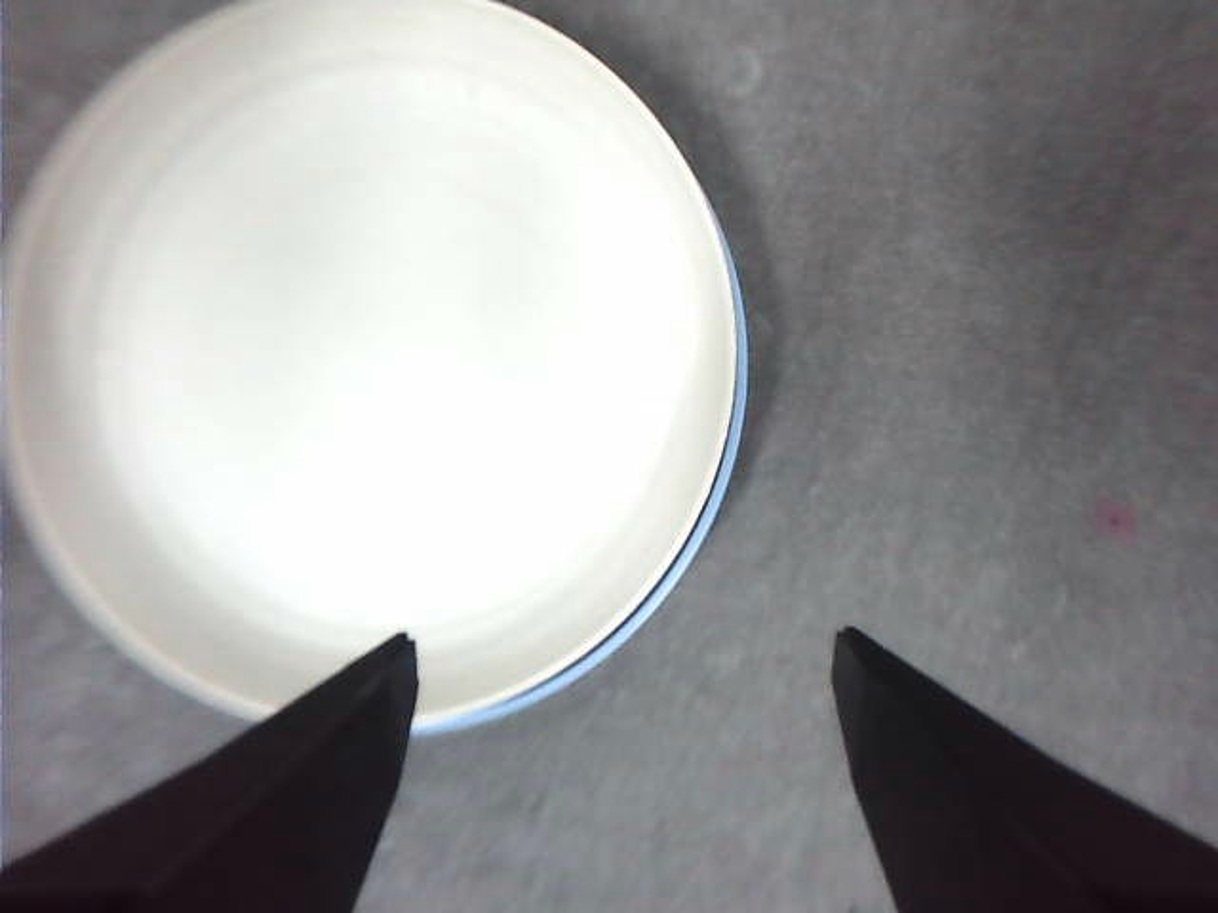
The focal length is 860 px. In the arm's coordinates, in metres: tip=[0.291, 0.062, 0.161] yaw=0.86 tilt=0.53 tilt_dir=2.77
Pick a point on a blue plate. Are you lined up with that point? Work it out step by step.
Blue plate: pixel (729, 400)
Spot straight below the gripper: (710, 611)
Error right in the picture ~ 0.008 m
Error up in the picture ~ 0.058 m
Picture right, in the arm's axes = (cos(yaw), sin(yaw)) = (cos(0.86), sin(0.86)) = (0.652, 0.758)
Picture up, in the arm's axes = (-sin(yaw), cos(yaw)) = (-0.758, 0.652)
Move = error right * picture right + error up * picture up = 0.008 * (0.652, 0.758) + 0.058 * (-0.758, 0.652) = (-0.039, 0.044) m
Target = tip + move = (0.291, 0.062) + (-0.039, 0.044) = (0.252, 0.106) m
Distance to move = sqrt((-0.039)**2 + 0.044**2) = 0.059 m
Lined up (within 0.02 m)? 0.059 >= 0.02, so no
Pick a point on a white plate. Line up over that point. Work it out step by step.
White plate: pixel (364, 364)
Spot straight below the gripper: (710, 611)
Error right in the picture ~ -0.105 m
Error up in the picture ~ 0.075 m
Picture right, in the arm's axes = (cos(yaw), sin(yaw)) = (cos(0.86), sin(0.86)) = (0.652, 0.758)
Picture up, in the arm's axes = (-sin(yaw), cos(yaw)) = (-0.758, 0.652)
Move = error right * picture right + error up * picture up = -0.105 * (0.652, 0.758) + 0.075 * (-0.758, 0.652) = (-0.125, -0.031) m
Target = tip + move = (0.291, 0.062) + (-0.125, -0.031) = (0.166, 0.031) m
Distance to move = sqrt((-0.125)**2 + (-0.031)**2) = 0.129 m
Lined up before moving (within 0.02 m)? 0.129 >= 0.02, so no
